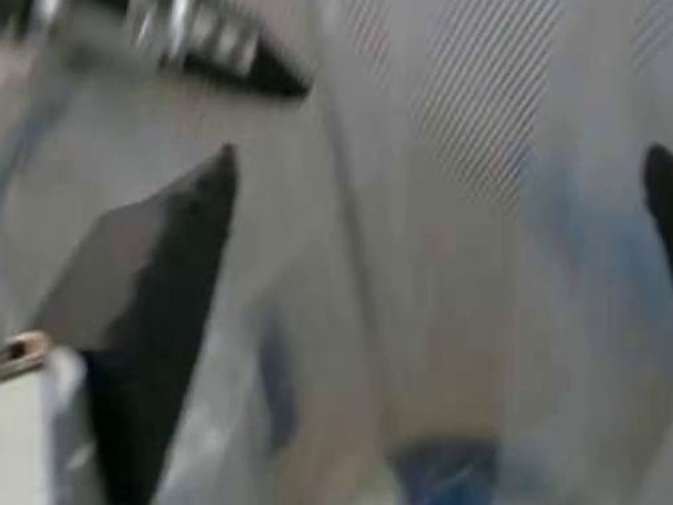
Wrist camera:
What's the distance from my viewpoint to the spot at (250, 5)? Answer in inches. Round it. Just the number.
9

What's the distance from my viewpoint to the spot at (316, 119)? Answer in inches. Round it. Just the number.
10

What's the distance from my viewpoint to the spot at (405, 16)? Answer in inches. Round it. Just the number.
10

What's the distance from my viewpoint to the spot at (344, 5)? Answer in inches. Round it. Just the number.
10

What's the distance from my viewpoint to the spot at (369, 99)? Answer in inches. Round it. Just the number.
10

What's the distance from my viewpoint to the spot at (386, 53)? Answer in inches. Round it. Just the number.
10

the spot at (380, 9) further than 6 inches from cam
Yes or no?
yes

